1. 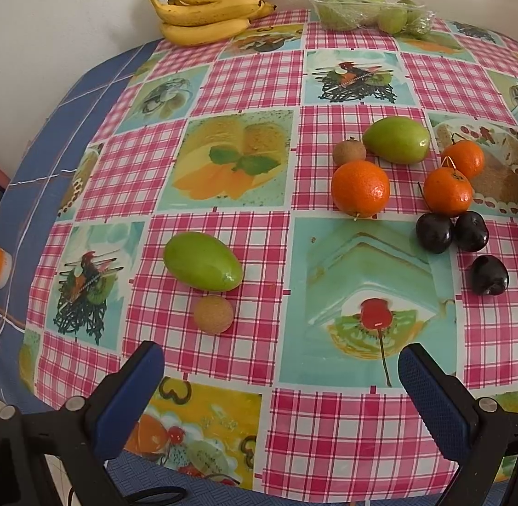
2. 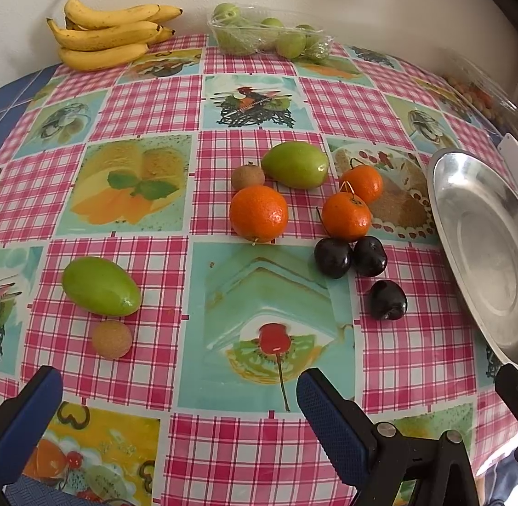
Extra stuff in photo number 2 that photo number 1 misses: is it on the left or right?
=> right
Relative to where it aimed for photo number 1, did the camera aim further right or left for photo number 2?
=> right
